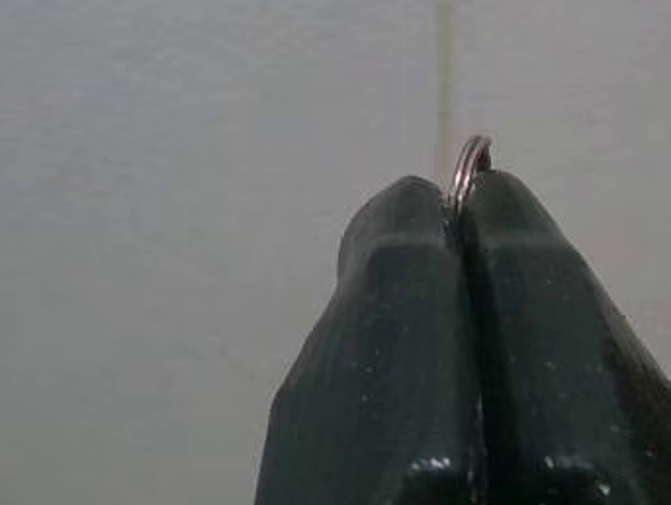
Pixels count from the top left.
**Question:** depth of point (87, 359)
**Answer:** Around 50.5 centimeters

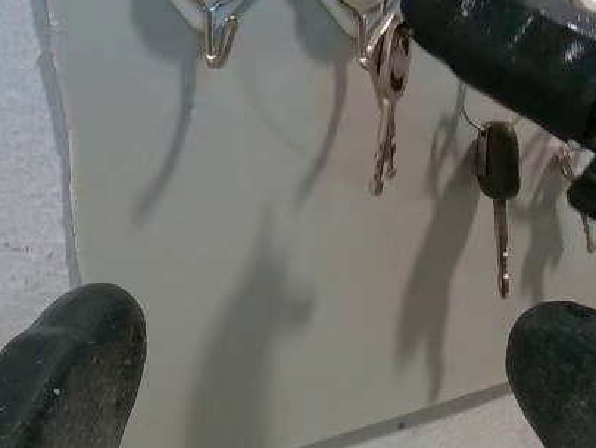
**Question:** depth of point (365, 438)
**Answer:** Around 27.2 centimeters

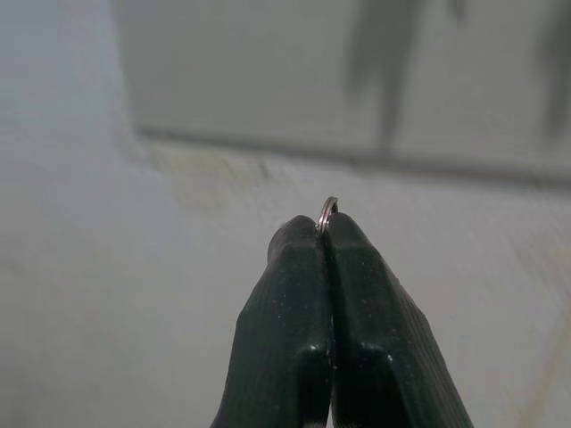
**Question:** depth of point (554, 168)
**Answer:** Around 14.6 centimeters

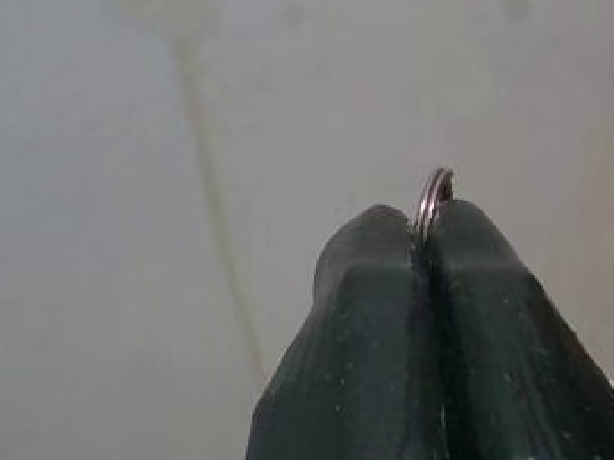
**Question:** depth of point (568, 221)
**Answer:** Around 40.1 centimeters

